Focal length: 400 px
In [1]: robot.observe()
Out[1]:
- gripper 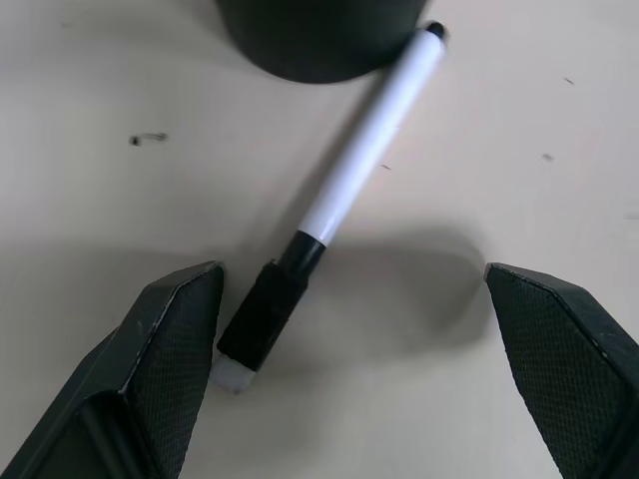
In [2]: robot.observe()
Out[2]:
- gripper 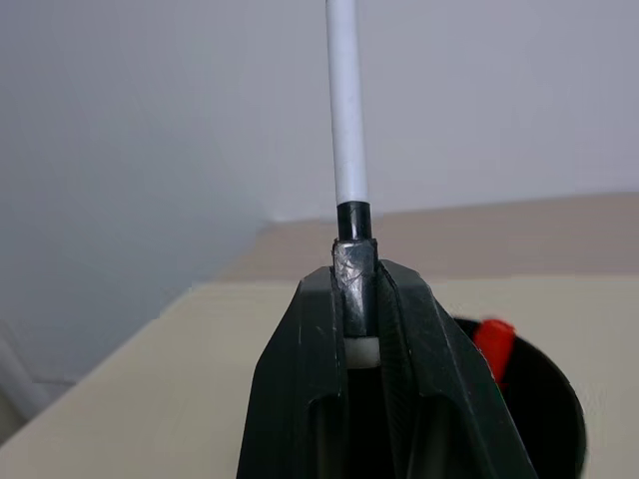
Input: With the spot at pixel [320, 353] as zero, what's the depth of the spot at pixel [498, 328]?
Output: 0.069 m
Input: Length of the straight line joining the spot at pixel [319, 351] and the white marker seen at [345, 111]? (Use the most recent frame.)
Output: 0.063 m
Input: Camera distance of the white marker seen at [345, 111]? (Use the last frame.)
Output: 0.100 m
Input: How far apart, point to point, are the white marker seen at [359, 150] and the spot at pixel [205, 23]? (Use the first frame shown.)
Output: 0.059 m
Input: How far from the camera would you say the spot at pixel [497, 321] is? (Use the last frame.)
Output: 0.136 m
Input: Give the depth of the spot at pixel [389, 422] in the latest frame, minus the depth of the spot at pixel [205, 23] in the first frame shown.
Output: -0.039 m
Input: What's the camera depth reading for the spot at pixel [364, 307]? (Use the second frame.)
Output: 0.090 m
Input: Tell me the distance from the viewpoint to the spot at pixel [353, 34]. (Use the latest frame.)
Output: 0.104 m
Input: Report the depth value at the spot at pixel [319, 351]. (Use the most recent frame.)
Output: 0.065 m
